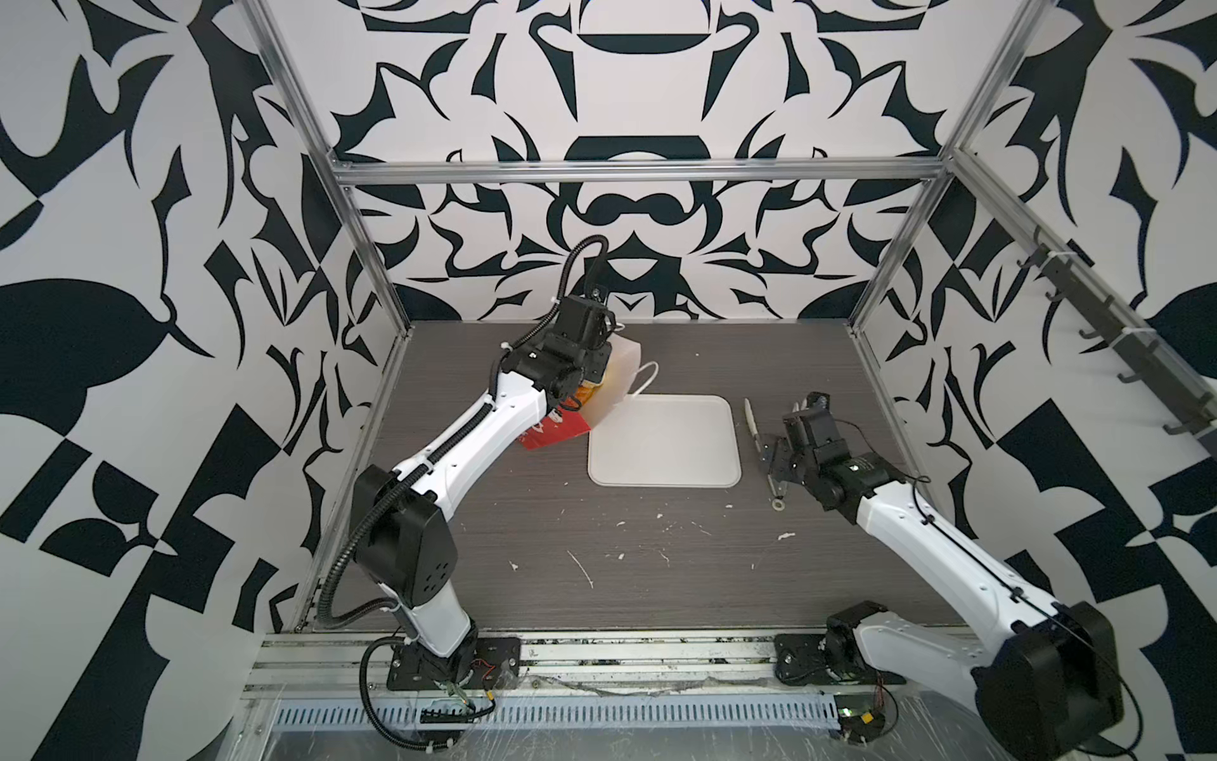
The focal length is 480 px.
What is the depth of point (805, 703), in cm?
71.8
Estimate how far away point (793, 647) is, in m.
0.760
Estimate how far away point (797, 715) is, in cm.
71.0
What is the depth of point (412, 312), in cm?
126.3
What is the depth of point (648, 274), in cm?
117.2
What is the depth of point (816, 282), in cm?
118.6
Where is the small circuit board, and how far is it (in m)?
(861, 718), 0.711 m
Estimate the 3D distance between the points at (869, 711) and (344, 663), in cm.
81.0
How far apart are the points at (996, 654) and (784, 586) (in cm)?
42.0
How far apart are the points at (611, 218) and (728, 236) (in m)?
0.268
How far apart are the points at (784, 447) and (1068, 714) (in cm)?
41.3
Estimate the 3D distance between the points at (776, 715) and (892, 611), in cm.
23.6
